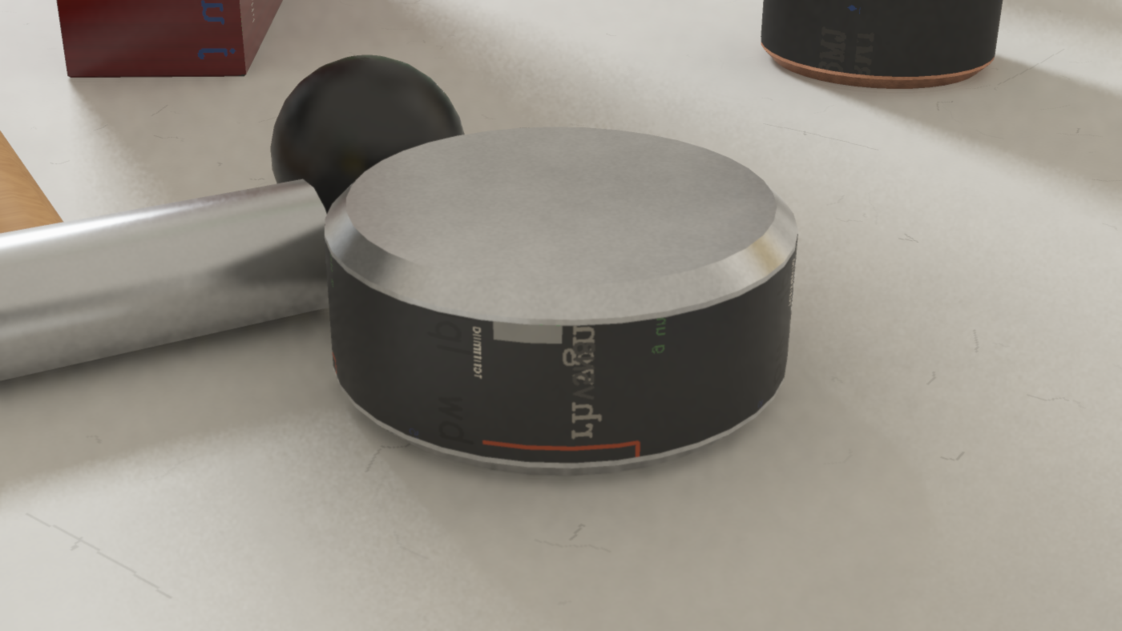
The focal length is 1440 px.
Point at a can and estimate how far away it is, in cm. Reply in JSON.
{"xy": [560, 298], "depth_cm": 22.5}
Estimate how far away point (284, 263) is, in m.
0.278
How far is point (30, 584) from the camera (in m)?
0.213
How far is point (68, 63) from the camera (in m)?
0.438
